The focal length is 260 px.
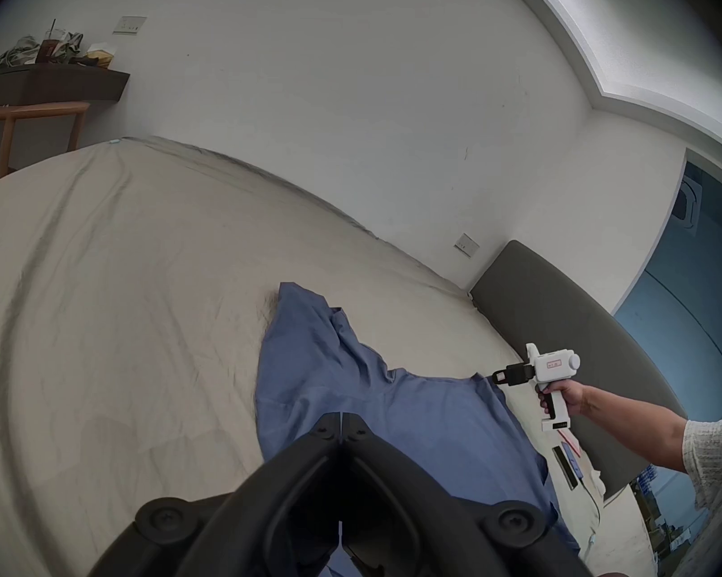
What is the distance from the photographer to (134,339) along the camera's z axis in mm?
177

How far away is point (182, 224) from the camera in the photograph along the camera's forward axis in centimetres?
37.6

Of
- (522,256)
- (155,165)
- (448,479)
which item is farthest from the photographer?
(522,256)

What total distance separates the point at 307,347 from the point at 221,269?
7.20 inches

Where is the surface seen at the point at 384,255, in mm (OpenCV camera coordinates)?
(94, -134, 1028)

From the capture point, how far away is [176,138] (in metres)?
0.795

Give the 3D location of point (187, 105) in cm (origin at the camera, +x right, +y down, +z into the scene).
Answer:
(-71.0, -80.0, 73.2)

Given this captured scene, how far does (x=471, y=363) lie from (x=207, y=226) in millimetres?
722

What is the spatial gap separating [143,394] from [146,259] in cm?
20.3

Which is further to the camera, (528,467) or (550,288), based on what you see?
(550,288)

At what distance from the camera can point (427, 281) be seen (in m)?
1.126

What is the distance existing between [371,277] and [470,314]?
0.691 metres

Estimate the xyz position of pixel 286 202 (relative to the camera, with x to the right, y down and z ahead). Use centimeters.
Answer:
(-26.0, -30.8, 85.0)

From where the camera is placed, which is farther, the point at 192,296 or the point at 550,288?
the point at 550,288

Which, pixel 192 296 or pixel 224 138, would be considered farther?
pixel 224 138

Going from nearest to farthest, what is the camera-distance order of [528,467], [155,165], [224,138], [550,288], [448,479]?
[448,479] < [528,467] < [155,165] < [224,138] < [550,288]

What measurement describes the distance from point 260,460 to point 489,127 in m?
1.570

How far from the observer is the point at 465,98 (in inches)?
38.82

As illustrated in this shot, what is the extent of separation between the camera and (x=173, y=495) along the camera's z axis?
4.08 inches

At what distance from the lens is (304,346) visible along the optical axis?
0.312 meters

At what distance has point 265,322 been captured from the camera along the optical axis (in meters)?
0.321

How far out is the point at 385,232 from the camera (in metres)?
1.313

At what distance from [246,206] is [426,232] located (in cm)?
100.4
